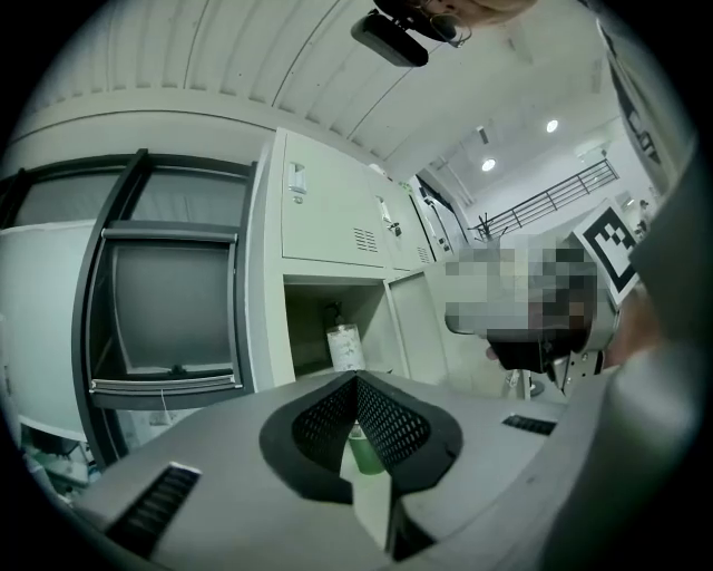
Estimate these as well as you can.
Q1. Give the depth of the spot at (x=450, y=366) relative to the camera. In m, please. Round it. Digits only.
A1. 0.30

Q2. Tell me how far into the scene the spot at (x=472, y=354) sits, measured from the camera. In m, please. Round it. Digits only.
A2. 0.28

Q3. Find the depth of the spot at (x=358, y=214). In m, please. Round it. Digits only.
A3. 0.42

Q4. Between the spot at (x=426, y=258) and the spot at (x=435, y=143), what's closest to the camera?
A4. spot at (x=426, y=258)

